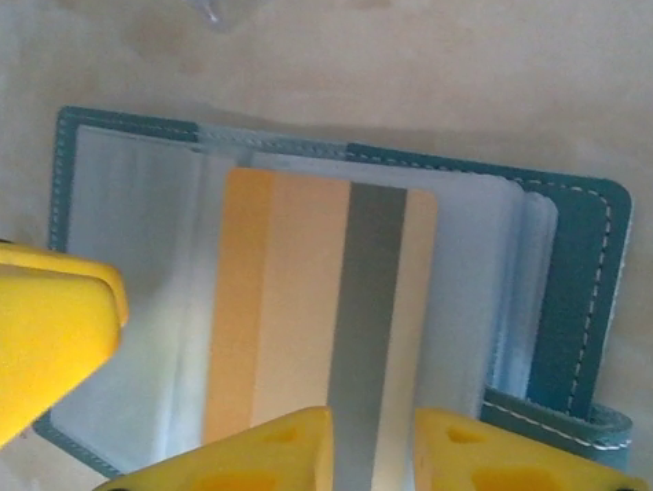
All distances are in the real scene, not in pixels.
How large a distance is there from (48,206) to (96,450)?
0.079 metres

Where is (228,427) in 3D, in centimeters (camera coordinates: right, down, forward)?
(-2.2, 4.2, 12.9)

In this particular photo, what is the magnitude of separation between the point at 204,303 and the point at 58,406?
0.077m

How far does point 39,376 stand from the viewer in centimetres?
9.6

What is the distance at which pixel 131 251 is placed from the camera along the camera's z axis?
0.151 meters

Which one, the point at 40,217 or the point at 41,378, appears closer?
the point at 41,378

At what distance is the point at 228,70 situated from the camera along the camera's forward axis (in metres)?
0.141

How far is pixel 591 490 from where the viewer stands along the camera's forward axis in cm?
6.1

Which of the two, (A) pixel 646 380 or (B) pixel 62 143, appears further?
(B) pixel 62 143

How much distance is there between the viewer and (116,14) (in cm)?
16.3

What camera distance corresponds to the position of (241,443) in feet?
0.254

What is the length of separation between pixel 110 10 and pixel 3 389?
0.392ft

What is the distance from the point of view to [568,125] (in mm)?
98

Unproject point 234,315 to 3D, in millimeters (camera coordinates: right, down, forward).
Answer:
(-21, 16, 126)

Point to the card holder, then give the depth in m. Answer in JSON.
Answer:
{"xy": [578, 308], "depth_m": 0.093}

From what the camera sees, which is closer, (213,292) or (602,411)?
(602,411)

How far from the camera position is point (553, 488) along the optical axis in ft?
0.218

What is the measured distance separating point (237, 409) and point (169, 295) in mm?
36
